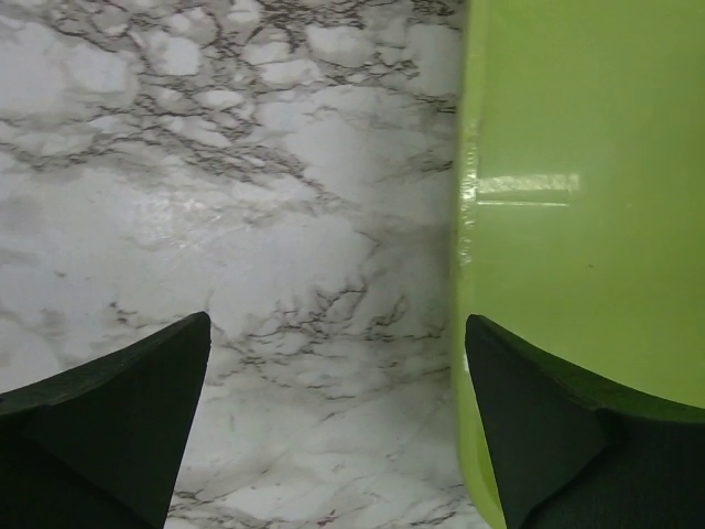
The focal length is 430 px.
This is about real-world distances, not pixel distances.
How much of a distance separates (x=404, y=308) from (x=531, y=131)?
13.3cm

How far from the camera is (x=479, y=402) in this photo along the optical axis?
5.22 inches

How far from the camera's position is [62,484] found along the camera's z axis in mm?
74

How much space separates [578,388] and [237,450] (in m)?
0.231

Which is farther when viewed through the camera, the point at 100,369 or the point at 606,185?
the point at 606,185

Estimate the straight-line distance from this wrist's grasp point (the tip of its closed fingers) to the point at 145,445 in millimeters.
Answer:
68

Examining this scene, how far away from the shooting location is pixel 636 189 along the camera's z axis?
0.275 m

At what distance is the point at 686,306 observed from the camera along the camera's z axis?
0.284m

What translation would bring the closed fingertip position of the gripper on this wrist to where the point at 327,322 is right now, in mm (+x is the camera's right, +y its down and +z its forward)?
(-10, 13, 113)

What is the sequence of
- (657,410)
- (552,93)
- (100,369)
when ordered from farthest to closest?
(552,93) → (100,369) → (657,410)

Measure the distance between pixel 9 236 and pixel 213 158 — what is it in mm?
120

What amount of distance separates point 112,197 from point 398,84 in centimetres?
17.7

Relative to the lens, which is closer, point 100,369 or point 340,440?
point 100,369

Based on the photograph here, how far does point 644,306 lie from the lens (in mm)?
281

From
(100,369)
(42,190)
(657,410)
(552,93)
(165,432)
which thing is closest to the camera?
(657,410)

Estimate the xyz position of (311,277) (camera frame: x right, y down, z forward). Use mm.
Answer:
(-27, 4, 258)

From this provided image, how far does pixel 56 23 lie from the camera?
0.760 ft

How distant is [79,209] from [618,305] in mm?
333

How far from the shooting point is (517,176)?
0.262 m

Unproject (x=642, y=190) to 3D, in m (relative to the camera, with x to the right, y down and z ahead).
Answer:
(0.185, -0.051, 0.275)

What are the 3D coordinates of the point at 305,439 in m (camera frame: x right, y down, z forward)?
(-0.031, 0.105, 0.266)

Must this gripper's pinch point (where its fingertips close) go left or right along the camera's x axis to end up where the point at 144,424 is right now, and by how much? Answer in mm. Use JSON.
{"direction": "left", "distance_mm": 44}

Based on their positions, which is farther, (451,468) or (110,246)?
(451,468)

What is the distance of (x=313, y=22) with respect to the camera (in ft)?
0.809

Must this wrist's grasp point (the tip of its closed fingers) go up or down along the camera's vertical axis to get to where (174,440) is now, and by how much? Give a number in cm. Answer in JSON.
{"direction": "down", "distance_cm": 2.9}

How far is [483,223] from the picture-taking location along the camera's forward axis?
0.260 m

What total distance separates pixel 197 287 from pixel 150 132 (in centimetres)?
9.1
